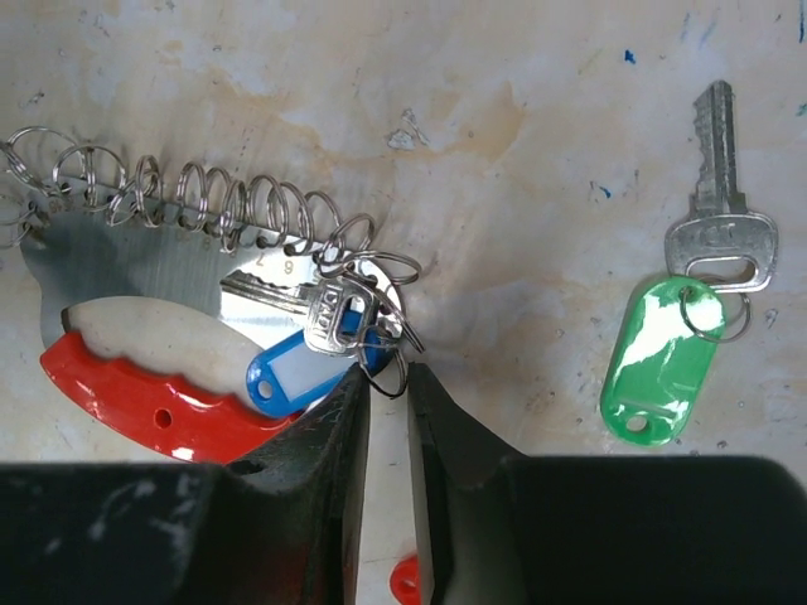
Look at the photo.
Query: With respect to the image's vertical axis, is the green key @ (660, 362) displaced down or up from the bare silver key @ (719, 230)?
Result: down
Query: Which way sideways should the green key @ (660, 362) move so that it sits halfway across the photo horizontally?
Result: left
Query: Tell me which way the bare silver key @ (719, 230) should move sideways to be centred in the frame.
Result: left
